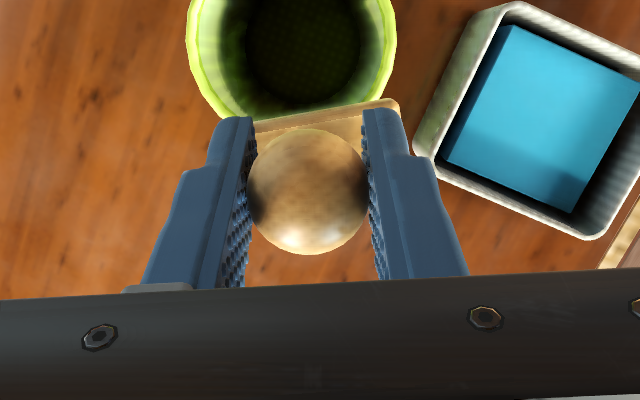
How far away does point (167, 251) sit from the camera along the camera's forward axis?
107 millimetres

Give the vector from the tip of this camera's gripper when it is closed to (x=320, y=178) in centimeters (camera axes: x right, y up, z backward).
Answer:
(0.3, -1.2, 3.7)

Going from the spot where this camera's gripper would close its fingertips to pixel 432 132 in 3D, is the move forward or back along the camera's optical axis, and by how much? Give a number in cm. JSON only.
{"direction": "forward", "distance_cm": 11.9}

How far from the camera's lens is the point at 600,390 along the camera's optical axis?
63 mm

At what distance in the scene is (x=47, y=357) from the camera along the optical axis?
0.070 m

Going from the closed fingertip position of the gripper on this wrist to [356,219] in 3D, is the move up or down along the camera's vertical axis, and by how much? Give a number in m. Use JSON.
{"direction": "down", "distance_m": 0.022}

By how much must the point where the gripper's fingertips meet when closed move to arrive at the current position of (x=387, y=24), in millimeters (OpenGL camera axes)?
(30, 52, -52)

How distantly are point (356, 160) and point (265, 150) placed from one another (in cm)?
2.2

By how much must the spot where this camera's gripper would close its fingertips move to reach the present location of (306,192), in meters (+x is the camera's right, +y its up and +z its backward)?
(0.000, -0.015, 0.038)

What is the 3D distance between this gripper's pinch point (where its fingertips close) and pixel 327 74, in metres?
0.164

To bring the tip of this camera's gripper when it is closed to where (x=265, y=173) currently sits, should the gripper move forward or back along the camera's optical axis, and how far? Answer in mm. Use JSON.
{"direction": "back", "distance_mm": 34}

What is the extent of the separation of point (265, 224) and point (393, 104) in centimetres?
7.0

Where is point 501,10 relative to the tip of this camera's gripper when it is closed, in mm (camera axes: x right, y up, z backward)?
(87, 70, -90)

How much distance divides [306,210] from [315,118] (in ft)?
0.206

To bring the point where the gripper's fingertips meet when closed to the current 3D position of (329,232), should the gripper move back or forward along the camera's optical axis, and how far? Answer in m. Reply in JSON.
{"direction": "back", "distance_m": 0.033}

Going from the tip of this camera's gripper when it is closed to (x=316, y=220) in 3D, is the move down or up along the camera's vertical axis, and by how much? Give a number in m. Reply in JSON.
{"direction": "down", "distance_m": 0.022}

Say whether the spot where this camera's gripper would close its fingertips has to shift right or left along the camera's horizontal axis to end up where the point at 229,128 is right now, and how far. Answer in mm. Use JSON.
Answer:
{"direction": "left", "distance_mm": 22}

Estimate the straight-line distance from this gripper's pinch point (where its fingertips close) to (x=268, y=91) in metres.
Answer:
0.166

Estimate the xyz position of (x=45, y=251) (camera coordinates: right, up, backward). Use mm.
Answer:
(-175, -33, -351)

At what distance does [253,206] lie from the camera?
0.433 feet
